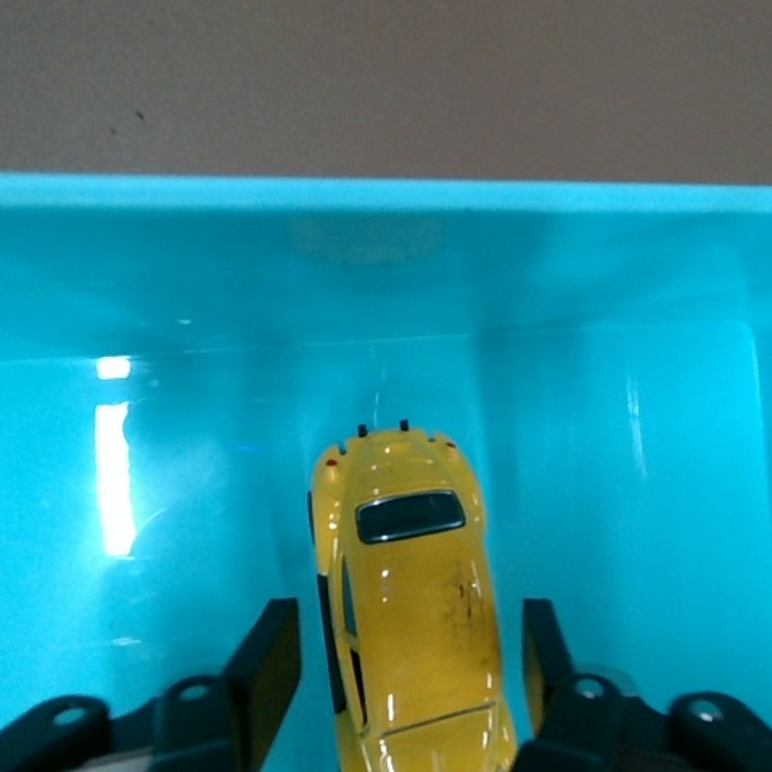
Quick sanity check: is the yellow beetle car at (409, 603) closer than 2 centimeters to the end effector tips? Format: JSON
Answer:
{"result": false}
